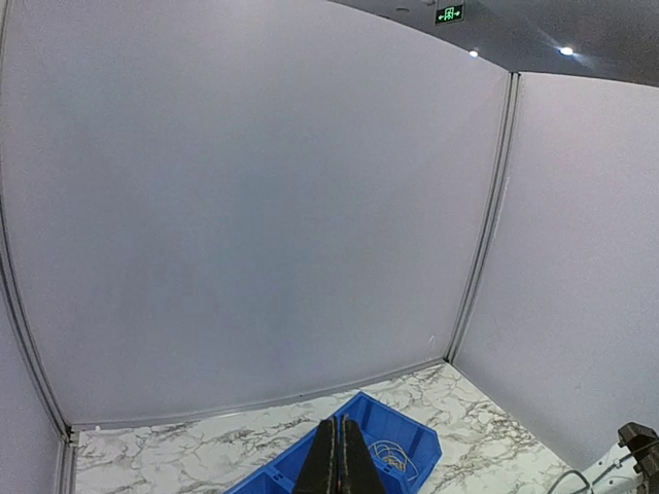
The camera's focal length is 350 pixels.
**How far is the point at 429,464 from me, looking through this camera?**
632 millimeters

**How far is the point at 455,267 from me, looking through this camera?**
990 millimeters

**How far is the point at 40,358 from me, looking through this camera?**
541 millimeters

**How far is the point at 485,305 from me, looking through this camera?**
1014 millimeters

**How far is the point at 232,451 from me, looking through this camera?**
672 millimeters

